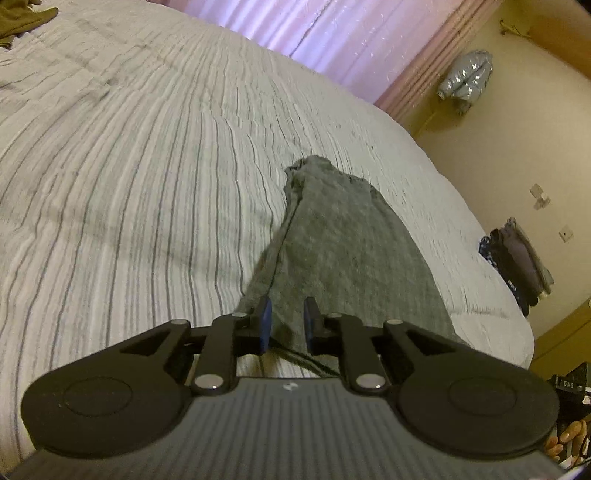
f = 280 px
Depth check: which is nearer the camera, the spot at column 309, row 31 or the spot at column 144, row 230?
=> the spot at column 144, row 230
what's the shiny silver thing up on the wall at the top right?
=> It's a wall-mounted object wrapped in crinkly silver material, but what's inside isn't clear.
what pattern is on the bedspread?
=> thin dark stripes on white
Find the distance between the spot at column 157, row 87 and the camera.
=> about 35 cm
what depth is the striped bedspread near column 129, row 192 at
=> about 18 cm
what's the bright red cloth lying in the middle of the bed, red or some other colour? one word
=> Grey
